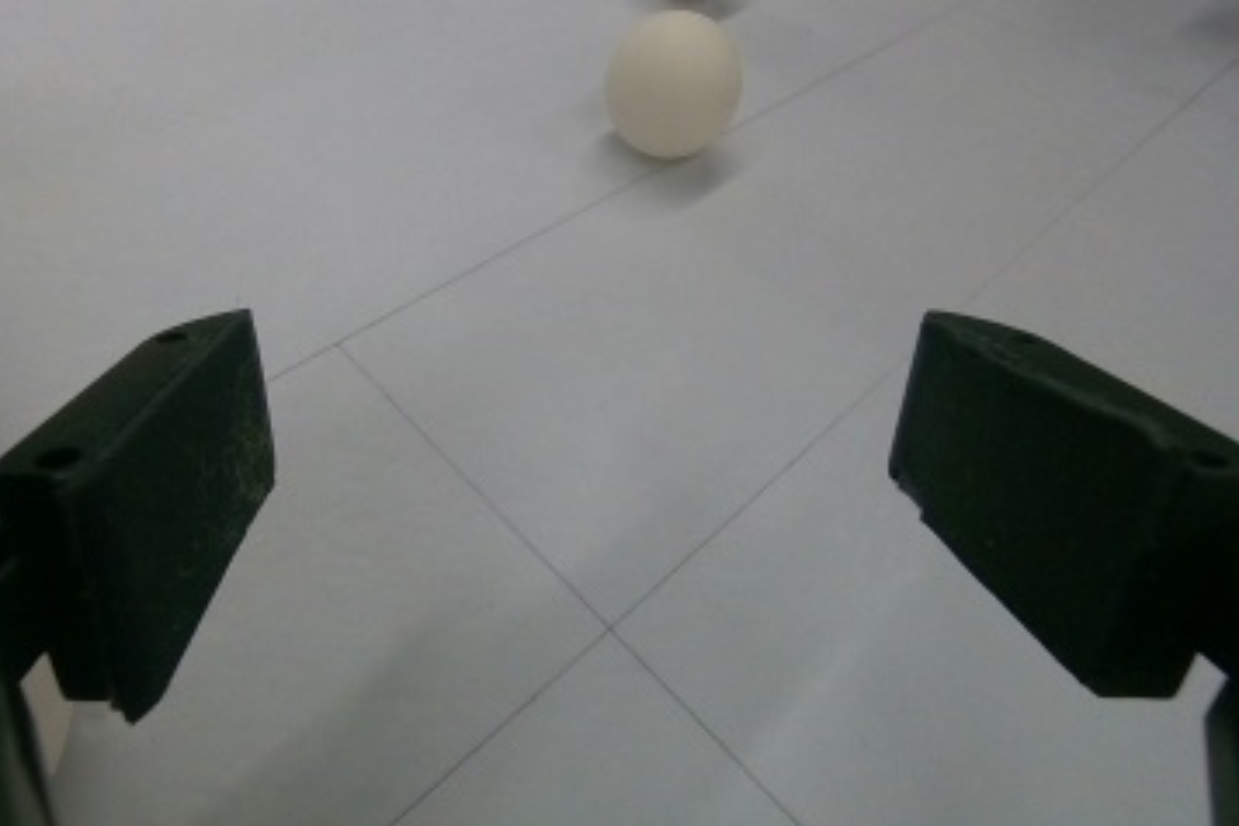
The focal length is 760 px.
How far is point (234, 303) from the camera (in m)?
0.184
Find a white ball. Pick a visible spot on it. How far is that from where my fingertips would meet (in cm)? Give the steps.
Where the fingertips would meet: at (567, 383), depth ≈ 10.8 cm
White ball: at (675, 78), depth ≈ 20.7 cm
Forward = object depth - fingertip depth = 20.7 - 10.8 = 9.9 cm
Right of the fingertips ≈ 3.4 cm
Down from the fingertips ≈ -8.9 cm
Distance = √(forward² + right² + down²) = √(9.9² + 3.4² + (-8.9)²) = 13.7 cm
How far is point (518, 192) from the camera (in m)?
0.218
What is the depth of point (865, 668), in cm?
14.0
